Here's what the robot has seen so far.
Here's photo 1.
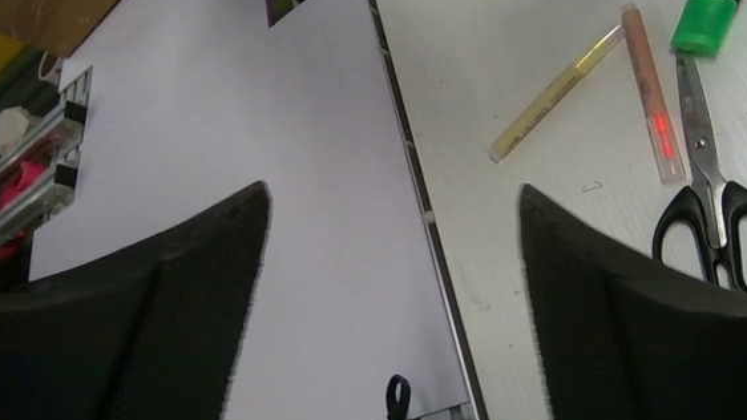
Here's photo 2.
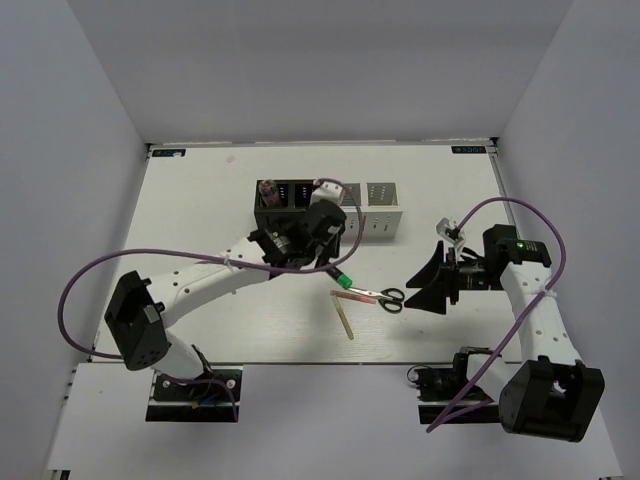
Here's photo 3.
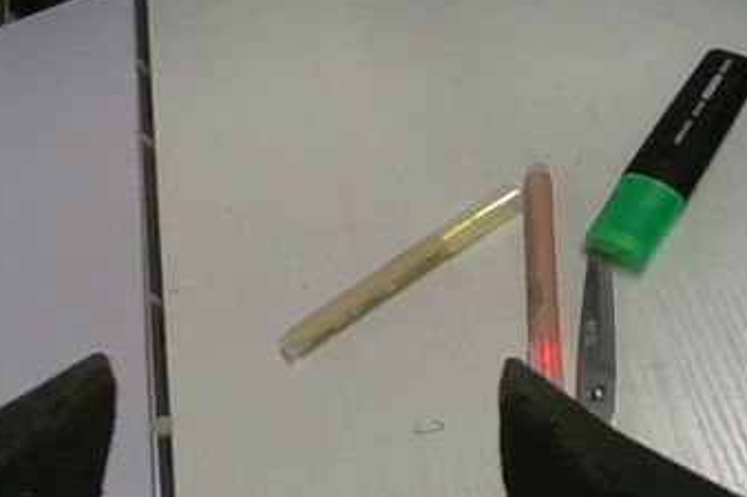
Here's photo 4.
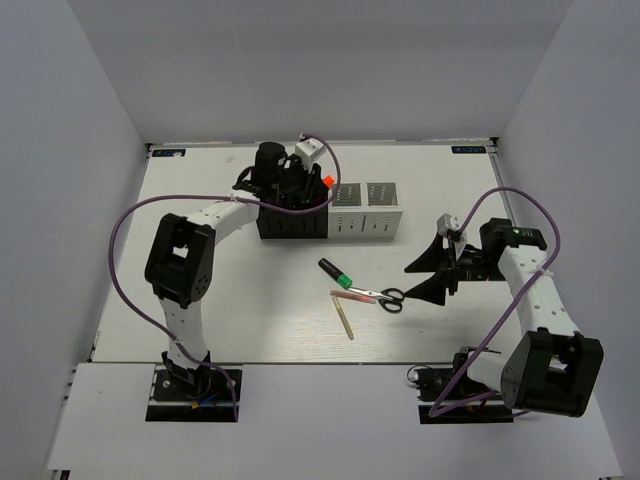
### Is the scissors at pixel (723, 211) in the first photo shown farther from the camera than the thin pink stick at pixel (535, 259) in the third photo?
no

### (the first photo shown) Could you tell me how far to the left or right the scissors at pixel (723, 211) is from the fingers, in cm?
16.8 cm right

